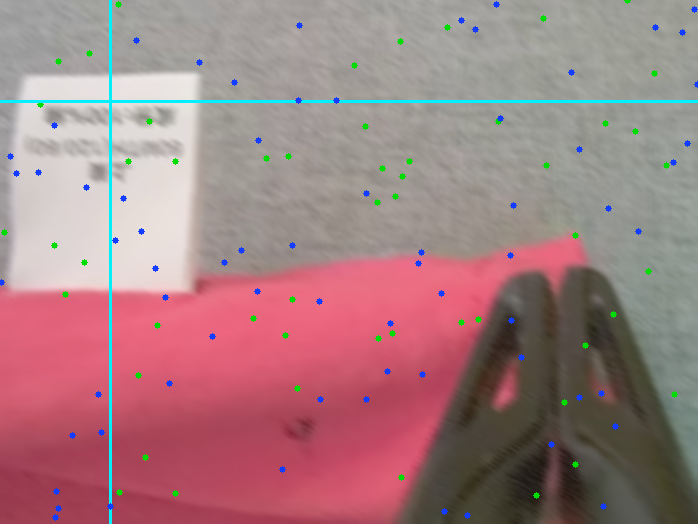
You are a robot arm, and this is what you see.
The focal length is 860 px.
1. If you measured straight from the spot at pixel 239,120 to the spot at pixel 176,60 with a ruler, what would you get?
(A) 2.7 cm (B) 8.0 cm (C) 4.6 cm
A
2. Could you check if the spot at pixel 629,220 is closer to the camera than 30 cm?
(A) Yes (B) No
A
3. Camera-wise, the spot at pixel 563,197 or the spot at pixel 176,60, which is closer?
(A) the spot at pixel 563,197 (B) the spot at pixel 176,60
A
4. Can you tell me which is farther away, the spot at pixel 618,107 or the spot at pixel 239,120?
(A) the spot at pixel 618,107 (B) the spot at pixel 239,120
B
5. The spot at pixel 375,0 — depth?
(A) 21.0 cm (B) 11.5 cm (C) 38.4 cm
A
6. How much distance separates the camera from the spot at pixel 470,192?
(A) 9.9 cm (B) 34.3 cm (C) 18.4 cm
C
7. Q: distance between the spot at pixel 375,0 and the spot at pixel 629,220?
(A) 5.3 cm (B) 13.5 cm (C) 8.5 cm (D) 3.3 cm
C
